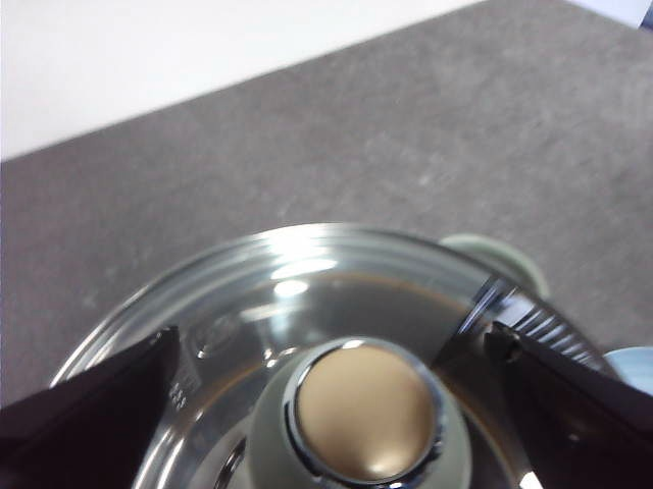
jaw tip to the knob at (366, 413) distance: 2.3 cm.
